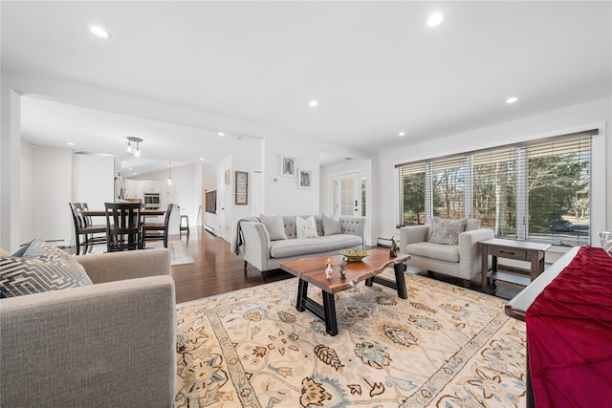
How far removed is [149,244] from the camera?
19.5ft

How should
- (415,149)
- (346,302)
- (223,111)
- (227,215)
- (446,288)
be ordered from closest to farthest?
1. (346,302)
2. (446,288)
3. (223,111)
4. (415,149)
5. (227,215)

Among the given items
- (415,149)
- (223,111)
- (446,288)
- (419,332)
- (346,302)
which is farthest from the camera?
(415,149)

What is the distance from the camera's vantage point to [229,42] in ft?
6.62

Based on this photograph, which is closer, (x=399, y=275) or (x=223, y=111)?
(x=399, y=275)

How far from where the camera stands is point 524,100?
3.03 metres

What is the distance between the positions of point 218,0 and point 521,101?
3.79 metres

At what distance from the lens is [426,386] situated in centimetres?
127

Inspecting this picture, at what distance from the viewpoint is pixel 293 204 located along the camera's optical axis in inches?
183

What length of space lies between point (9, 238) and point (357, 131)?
4971 mm

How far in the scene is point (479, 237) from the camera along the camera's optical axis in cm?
286

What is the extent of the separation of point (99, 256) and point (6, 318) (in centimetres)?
93

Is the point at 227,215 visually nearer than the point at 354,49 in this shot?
No

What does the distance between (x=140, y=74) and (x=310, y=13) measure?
2.03 metres

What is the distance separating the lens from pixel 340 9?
1654 millimetres

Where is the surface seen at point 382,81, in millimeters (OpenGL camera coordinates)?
(889, 1414, -2637)

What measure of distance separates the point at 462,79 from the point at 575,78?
1.21m

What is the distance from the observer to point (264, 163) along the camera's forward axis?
4242 mm

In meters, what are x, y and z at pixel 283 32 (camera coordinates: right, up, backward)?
(-0.19, 1.43, -1.91)

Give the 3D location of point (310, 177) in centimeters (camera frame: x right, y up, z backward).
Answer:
(9, 57, -485)

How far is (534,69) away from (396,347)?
3039mm

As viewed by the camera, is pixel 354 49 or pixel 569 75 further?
pixel 569 75

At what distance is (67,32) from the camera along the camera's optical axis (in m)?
1.91
